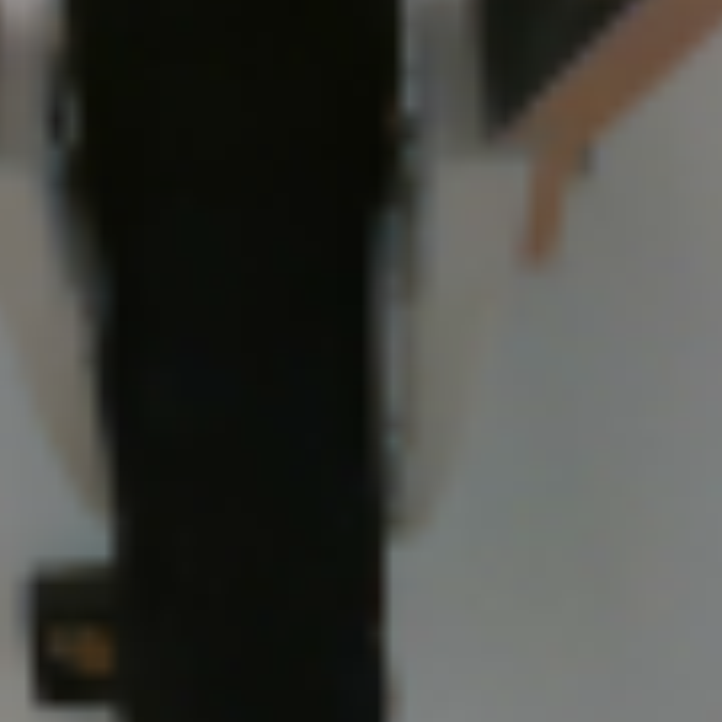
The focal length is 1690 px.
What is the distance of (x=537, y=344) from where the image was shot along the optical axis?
0.394 meters

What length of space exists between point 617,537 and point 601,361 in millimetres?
47

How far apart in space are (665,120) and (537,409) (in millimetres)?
73

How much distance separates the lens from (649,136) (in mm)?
374

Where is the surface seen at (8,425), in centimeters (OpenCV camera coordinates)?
(-7.9, 1.4, 37.7)

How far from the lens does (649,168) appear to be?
0.377 m

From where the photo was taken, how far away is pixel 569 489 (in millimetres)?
407

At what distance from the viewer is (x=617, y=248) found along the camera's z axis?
385 millimetres

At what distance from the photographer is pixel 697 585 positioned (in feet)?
1.377

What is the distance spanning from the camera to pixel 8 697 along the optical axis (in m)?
0.404

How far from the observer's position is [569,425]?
401 mm

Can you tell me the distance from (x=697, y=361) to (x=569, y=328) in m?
0.031

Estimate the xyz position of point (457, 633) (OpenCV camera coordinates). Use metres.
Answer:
(0.024, 0.068, 0.417)

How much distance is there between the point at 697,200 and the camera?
1.252ft

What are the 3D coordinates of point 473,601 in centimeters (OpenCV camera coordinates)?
(2.8, 6.0, 41.4)

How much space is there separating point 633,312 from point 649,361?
1.3 centimetres
